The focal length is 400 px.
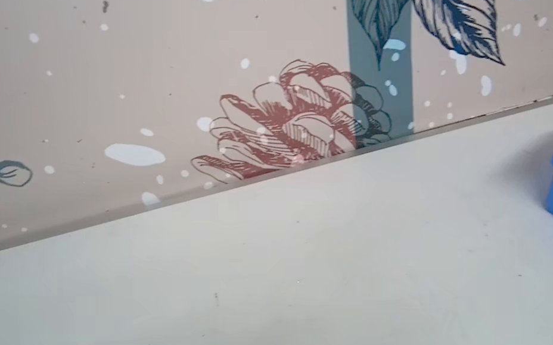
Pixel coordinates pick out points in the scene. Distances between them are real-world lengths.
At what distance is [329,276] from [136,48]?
0.985 feet

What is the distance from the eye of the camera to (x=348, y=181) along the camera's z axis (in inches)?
18.72

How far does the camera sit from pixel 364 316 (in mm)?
333

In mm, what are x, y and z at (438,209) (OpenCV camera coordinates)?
(174, 37, 415)

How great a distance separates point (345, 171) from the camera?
490 millimetres

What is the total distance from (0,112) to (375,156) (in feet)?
1.378

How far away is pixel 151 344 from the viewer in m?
0.346

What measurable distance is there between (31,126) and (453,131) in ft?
1.659

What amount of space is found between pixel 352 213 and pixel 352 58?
0.187 m

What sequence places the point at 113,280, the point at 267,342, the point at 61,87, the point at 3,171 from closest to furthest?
1. the point at 267,342
2. the point at 113,280
3. the point at 61,87
4. the point at 3,171

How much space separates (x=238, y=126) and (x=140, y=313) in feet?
0.768

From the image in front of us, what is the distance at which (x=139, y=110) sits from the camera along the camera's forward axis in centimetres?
47.4

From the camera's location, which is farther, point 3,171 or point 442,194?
point 3,171

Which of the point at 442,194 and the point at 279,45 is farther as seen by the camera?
the point at 279,45

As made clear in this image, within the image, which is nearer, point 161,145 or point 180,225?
point 180,225

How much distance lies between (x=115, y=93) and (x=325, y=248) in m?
0.279

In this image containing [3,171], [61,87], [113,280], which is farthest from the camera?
[3,171]

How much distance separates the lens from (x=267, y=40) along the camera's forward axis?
1.533 feet

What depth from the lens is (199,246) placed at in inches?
16.87

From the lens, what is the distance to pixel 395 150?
0.506 metres

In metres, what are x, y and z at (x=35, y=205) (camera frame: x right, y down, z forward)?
(-0.287, 0.038, 0.501)

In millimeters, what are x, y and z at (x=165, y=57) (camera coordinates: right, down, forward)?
(-119, -117, 453)

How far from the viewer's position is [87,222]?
1.725 feet
